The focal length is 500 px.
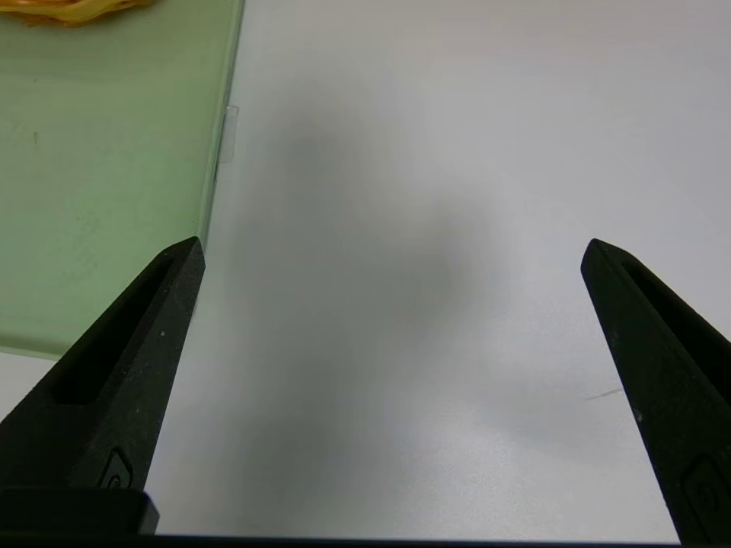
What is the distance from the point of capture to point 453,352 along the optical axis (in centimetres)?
23.2

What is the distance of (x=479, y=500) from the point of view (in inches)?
8.75

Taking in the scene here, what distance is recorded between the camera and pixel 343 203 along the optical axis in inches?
9.65

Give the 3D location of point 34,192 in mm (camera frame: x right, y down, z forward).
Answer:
(-178, -44, 258)

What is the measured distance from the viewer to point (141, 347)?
8.1 cm

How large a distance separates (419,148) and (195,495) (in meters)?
0.201

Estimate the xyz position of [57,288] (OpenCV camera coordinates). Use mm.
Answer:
(-160, 8, 250)

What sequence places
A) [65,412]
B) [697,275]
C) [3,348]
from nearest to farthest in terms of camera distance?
[65,412] → [697,275] → [3,348]

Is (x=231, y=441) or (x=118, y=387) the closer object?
(x=118, y=387)

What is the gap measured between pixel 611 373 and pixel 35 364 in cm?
28.2

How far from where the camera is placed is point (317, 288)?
241mm

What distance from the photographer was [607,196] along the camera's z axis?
236mm

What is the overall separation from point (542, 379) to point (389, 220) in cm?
10.2

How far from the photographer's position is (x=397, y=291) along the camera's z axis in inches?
9.34

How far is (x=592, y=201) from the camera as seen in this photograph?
0.236 meters

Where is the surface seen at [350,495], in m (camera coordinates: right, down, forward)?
(-0.007, 0.103, 0.227)

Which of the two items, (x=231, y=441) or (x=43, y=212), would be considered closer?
(x=231, y=441)

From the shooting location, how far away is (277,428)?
0.233 meters

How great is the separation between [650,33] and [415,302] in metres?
0.175

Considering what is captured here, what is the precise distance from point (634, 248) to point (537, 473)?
0.367ft

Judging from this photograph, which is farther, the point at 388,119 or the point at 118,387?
the point at 388,119

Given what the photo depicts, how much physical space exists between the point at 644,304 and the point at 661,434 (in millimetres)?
23

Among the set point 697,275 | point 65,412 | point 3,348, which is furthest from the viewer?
point 3,348
